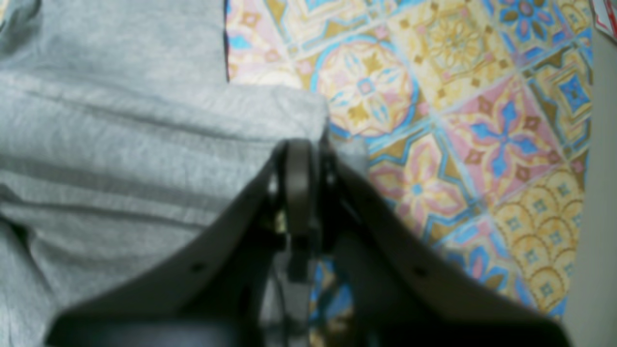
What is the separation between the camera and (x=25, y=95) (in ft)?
0.498

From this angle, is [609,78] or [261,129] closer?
[261,129]

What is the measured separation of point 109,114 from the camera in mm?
157

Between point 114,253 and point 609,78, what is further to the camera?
point 609,78

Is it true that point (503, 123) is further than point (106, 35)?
Yes

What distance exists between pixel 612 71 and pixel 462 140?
0.623 feet

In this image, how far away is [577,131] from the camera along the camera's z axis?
236 mm

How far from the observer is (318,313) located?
0.560ft

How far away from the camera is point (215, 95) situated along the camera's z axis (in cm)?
17.3

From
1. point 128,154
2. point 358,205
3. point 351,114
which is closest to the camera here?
point 358,205

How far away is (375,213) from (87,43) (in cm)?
21.3

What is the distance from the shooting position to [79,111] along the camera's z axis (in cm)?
15.4

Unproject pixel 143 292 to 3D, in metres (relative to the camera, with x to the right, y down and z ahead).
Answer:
(-0.031, 0.022, 0.049)

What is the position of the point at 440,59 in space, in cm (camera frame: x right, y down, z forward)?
(11.2, -9.7, 22.3)

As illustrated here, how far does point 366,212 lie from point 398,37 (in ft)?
0.658

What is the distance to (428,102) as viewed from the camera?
0.710ft

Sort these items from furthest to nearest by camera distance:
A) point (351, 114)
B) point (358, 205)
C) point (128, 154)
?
point (351, 114) > point (128, 154) > point (358, 205)

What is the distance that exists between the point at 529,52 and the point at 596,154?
11.2 centimetres

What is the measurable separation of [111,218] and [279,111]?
0.397 feet

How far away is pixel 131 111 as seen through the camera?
0.158 meters

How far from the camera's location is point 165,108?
16.2cm

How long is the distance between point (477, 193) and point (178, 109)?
230mm

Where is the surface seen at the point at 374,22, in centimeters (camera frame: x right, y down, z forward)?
(5.4, -12.5, 21.9)
